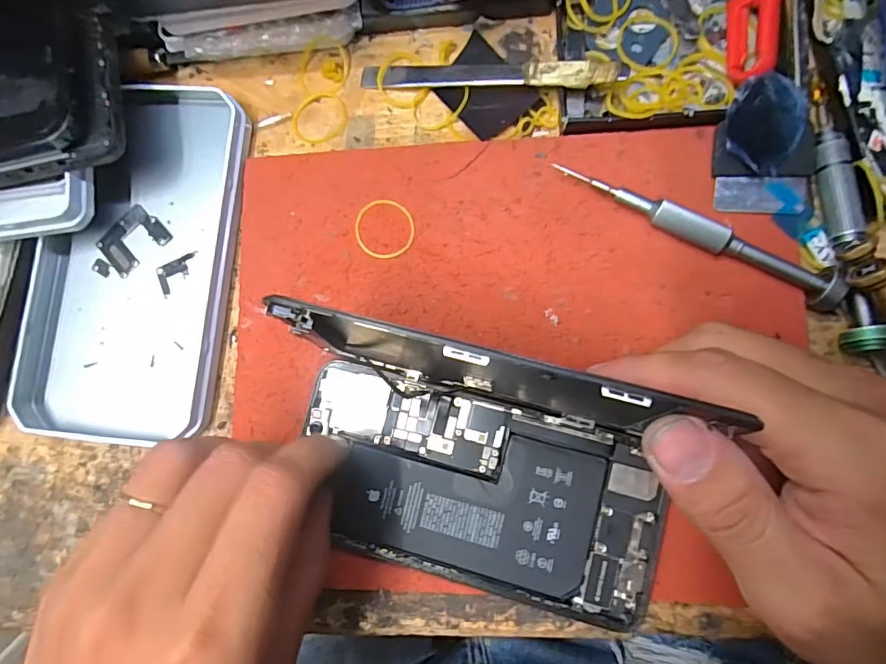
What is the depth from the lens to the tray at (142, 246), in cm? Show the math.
Opposite edges: (160, 83), (103, 443)
True size across the line of sight ≈ 18.2 cm
Size in pixels = √((160 - 103)² + (443 - 83)²) = 364 px
Focal length ≈ 490 px
Distance = focal length · true size / size in pixels = 490 · 18.2 / 364 = 24.5 cm
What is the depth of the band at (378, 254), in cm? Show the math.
Opposite edges: (354, 229), (416, 229)
True size across the line of sight ≈ 3.0 cm
Size in pixels = 416 - 354 = 62 px
Distance = focal length · true size / size in pixels = 490 · 3.0 / 62 = 23.7 cm
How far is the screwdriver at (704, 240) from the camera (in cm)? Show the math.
Opposite edges: (552, 165), (845, 296)
True size across the line of sight ≈ 13.8 cm
Size in pixels = √((845 - 552)² + (296 - 165)²) = 321 px
Distance = focal length · true size / size in pixels = 490 · 13.8 / 321 = 21.1 cm
